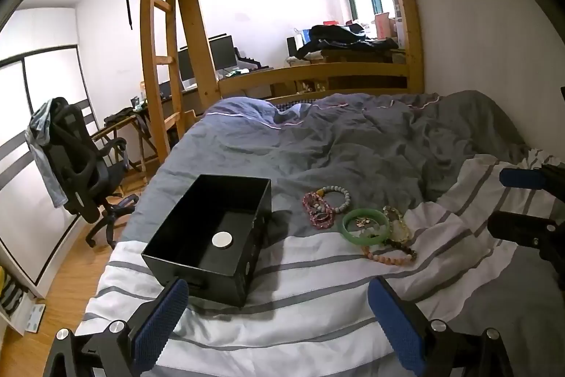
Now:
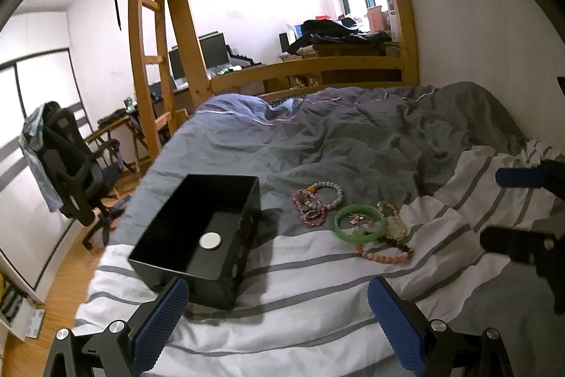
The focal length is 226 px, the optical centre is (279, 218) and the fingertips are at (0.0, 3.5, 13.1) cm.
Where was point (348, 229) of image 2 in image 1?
[355, 231]
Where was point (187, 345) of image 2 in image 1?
[198, 339]
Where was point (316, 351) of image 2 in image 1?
[324, 346]
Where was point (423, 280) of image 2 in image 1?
[425, 281]
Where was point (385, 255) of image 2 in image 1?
[390, 256]
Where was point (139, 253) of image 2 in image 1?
[151, 250]
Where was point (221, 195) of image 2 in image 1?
[232, 196]
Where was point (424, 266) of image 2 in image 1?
[427, 268]
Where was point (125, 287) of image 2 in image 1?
[136, 283]
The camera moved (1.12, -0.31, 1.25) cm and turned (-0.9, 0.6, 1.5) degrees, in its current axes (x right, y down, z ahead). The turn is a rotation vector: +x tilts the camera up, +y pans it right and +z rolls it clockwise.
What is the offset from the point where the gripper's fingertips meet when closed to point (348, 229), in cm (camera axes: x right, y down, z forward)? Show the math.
Same point in image 1: (355, 231)
Lens distortion: small
Without the rotation = (355, 231) rotated by (0.9, -0.6, -1.5) degrees = (353, 225)
Shift in x = 353 - 348 = 5 px, too small to triangulate
Depth by eye ~ 30.5 cm
Right of the camera ~ 9.7 cm
Down from the camera ~ 1.4 cm
Offset = (right, down, depth) - fingertips = (9.7, 1.4, 30.5) - (0.0, 3.5, 13.1) = (9.7, -2.1, 17.4) cm
If I closed now, would that point be between the fingertips? no
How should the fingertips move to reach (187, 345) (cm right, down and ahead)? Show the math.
Same point in image 1: (198, 339)
Lens distortion: too large to triangulate
Depth by eye ~ 19.5 cm
Right of the camera ~ -9.7 cm
Down from the camera ~ 13.3 cm
Offset = (right, down, depth) - fingertips = (-9.7, 13.3, 19.5) - (0.0, 3.5, 13.1) = (-9.7, 9.8, 6.4) cm
If I closed now, would that point be between the fingertips? no
